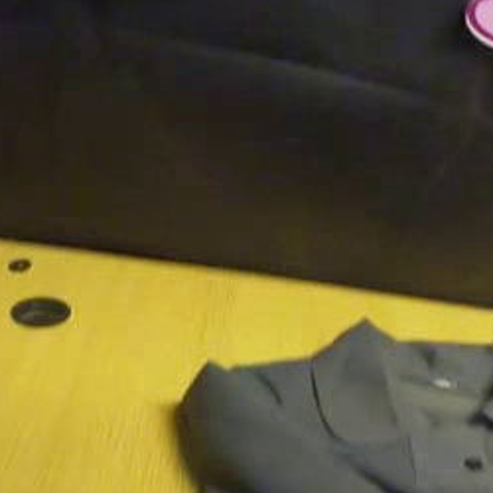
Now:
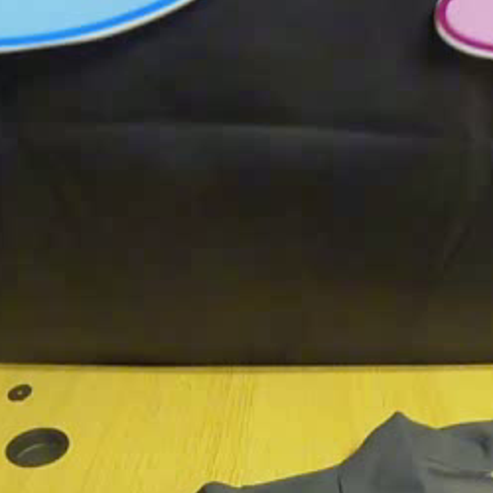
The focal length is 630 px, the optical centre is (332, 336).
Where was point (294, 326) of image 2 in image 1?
[281, 240]
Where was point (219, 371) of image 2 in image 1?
[203, 273]
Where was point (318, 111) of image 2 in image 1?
[354, 65]
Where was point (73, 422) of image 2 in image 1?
[73, 295]
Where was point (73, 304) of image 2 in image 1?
[93, 193]
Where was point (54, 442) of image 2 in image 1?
[55, 310]
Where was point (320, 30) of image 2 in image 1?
[375, 3]
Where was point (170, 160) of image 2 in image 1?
[222, 82]
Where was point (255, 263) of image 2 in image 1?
[265, 180]
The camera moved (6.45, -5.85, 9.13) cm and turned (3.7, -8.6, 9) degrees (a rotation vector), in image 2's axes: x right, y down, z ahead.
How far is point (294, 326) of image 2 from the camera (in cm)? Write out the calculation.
In image 1: (281, 240)
Lens distortion: too large to triangulate
Estimated depth: about 56.0 cm
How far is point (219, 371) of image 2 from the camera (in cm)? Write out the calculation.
In image 1: (203, 273)
Lens distortion: too large to triangulate
Estimated depth: about 60.2 cm
